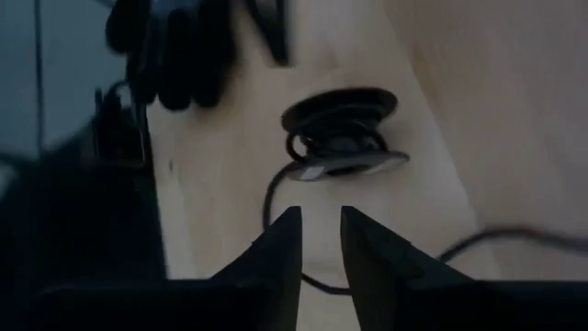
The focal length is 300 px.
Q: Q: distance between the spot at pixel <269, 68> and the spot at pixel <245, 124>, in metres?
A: Roughly 0.049 metres in a straight line.
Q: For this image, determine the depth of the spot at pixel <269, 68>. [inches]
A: The spot at pixel <269, 68> sits about 9.4 inches away.
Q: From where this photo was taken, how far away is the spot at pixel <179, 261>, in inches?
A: Close to 9.6 inches.
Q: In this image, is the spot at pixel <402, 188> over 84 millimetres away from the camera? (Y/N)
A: Y
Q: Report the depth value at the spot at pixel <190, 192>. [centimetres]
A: Roughly 25.7 centimetres from the viewpoint.
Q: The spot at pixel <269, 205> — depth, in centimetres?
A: Maybe 21.6 centimetres.
